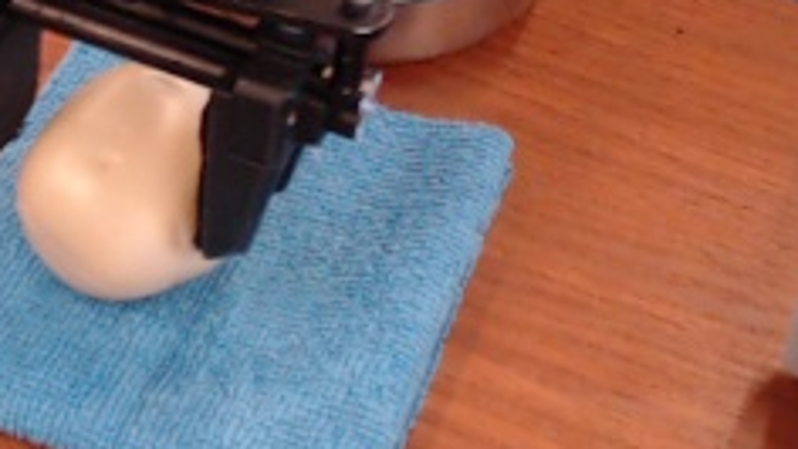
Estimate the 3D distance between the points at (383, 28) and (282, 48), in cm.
2.1
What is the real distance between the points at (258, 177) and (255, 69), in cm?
2.1
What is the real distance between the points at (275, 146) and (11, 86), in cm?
7.2
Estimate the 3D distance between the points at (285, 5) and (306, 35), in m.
0.013
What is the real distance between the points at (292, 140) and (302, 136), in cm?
0.2
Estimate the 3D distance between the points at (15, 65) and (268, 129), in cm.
7.1
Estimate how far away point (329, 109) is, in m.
0.380
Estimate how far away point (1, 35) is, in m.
0.414
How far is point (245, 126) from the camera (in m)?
0.378
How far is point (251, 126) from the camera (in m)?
0.377
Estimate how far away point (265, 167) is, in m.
0.383
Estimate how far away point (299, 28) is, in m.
0.378
